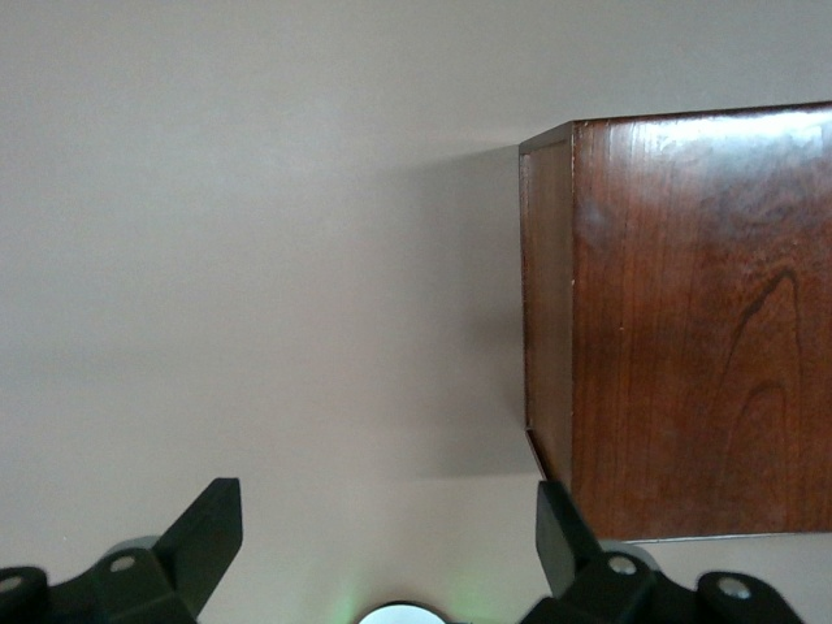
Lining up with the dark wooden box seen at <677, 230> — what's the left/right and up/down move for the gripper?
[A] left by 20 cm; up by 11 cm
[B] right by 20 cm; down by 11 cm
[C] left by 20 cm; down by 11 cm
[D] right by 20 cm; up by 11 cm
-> D
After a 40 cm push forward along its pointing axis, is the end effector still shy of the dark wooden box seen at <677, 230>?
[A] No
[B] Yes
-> A
